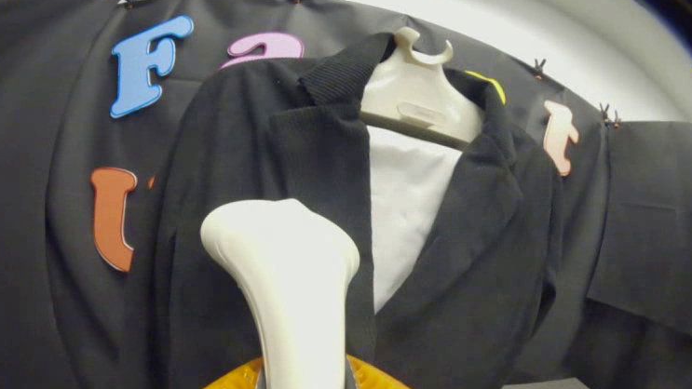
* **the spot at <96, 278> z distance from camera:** 57.4 centimetres
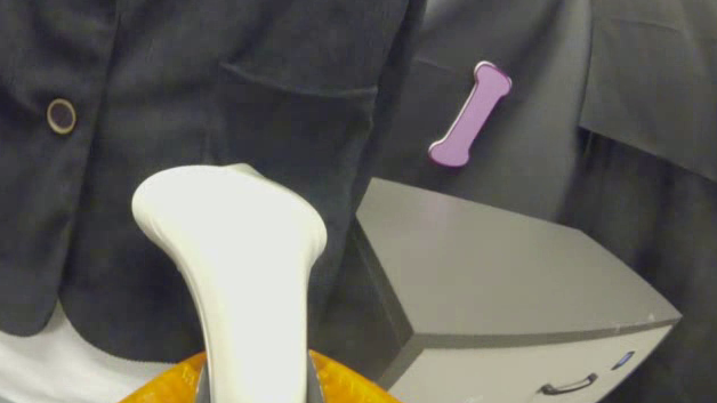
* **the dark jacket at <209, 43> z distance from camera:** 17.8 centimetres
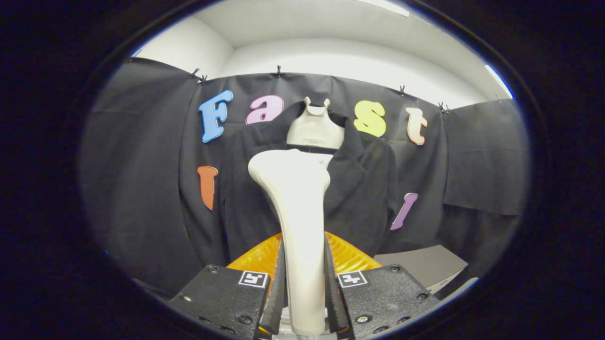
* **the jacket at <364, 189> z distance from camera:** 28.9 centimetres
